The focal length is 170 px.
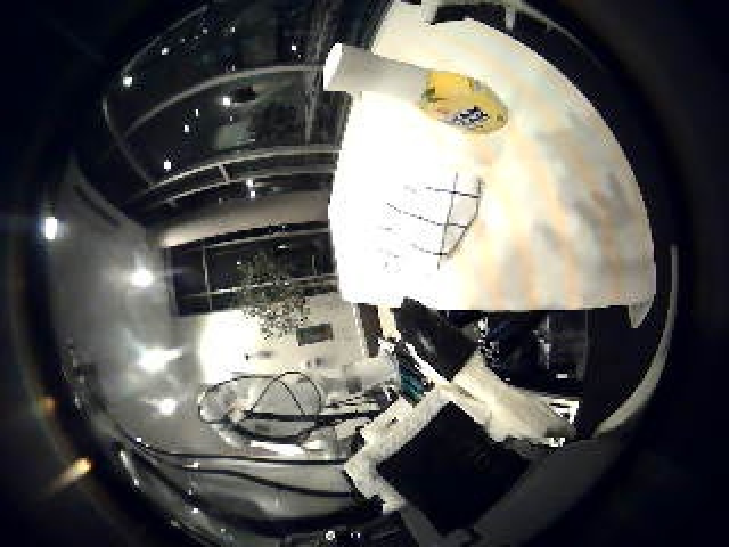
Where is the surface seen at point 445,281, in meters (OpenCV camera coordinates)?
(0.181, 0.029, 0.357)

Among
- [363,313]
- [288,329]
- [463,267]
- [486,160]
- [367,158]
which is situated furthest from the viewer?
[363,313]

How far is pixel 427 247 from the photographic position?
12.07 inches

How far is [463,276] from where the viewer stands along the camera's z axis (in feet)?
1.013

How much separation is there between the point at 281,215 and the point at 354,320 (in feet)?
7.827

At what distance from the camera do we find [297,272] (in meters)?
3.302

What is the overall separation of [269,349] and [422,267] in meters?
3.386

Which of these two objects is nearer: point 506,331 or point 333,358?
point 506,331

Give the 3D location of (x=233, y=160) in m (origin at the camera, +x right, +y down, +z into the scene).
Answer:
(-1.778, -1.490, 1.784)

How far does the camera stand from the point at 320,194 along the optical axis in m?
2.930

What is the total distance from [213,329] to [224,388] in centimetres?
320.2

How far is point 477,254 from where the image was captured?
0.889 feet

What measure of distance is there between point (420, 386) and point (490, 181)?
46.8 cm

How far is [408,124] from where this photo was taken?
1.184 feet

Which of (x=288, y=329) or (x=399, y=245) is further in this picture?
(x=288, y=329)

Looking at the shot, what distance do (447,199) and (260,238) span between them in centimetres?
361.3

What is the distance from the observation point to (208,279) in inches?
105.16

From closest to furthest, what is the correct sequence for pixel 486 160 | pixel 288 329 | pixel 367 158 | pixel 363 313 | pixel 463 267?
pixel 486 160
pixel 463 267
pixel 367 158
pixel 288 329
pixel 363 313

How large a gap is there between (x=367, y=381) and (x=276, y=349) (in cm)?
305.4

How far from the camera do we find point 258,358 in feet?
8.725

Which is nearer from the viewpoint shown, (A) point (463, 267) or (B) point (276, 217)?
(A) point (463, 267)

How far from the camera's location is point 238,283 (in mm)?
2873

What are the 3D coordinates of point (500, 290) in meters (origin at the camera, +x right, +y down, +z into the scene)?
(0.223, 0.036, 0.234)
